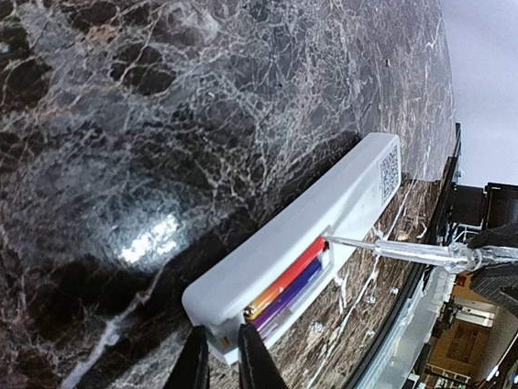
What's the sideways direction that gets the gripper in line with the purple battery at (281, 304)?
right
Work out the camera-relative left/right, up/down and forward/back move that takes the purple battery at (281, 304) to the spot where the QR code at (391, 168) is.
right: 71 mm; up: 49 mm; forward: 48 mm
